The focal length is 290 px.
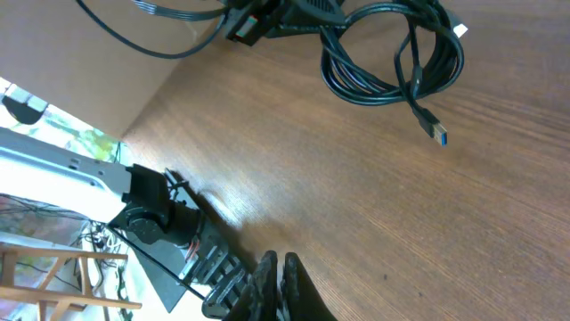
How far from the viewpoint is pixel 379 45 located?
1.607 feet

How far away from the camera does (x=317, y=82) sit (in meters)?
0.530

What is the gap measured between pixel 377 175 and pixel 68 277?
235.0cm

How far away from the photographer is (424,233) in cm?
32.2

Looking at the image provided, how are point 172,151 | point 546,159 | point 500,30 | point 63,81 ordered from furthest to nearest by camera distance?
point 63,81 → point 172,151 → point 500,30 → point 546,159

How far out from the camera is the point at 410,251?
1.054 feet

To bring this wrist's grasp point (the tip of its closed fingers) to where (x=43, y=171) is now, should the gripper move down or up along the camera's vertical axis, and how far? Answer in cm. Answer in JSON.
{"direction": "up", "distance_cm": 2.2}

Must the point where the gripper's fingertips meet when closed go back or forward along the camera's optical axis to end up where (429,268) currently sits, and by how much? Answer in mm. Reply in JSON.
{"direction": "forward", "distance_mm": 209}

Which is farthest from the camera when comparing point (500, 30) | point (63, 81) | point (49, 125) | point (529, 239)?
point (49, 125)

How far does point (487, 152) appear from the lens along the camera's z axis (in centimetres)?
32.5

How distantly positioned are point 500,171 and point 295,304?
341 millimetres

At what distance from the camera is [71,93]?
772mm

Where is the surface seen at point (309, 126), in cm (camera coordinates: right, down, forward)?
(4.6, -5.7, 49.0)

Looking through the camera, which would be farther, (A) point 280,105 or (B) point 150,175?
(A) point 280,105

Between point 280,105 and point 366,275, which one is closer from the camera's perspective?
point 366,275

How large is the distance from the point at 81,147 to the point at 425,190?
8.676 ft

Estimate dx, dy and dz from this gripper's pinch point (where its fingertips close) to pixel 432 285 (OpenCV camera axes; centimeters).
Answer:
(15.5, 9.5, 20.1)

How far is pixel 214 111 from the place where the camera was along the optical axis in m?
0.670

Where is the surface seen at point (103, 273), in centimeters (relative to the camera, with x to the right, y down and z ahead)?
(-115.9, 73.7, 185.8)

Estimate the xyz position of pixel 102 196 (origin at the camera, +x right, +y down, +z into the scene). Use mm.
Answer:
(-211, 43, 337)

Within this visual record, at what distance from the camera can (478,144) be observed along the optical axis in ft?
1.097

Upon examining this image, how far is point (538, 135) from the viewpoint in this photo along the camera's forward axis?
306 millimetres

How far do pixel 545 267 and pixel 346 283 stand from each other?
188 mm

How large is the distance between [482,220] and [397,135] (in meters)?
0.145

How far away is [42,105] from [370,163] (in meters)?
1.372

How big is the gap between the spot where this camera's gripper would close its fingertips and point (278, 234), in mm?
338
